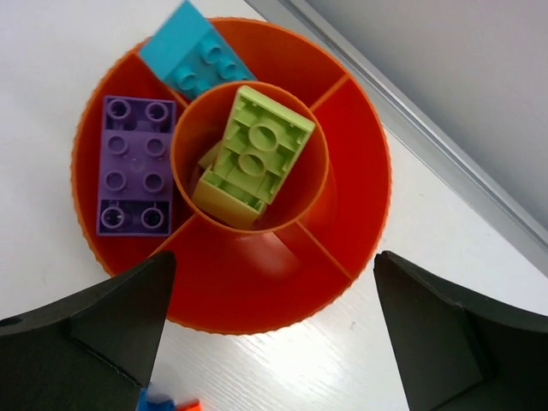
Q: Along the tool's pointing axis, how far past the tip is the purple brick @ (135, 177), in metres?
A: 0.026 m
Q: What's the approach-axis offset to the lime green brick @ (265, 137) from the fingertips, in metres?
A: 0.028 m
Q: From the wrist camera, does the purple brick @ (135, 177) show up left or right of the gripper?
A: left
